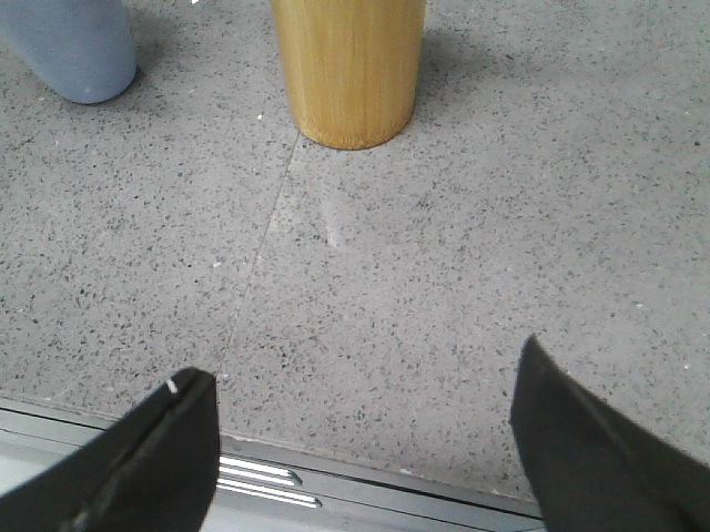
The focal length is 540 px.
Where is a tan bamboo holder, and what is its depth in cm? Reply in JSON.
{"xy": [348, 50], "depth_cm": 27.0}
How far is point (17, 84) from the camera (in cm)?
37.0
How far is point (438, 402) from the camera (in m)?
0.255
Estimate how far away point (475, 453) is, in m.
0.243
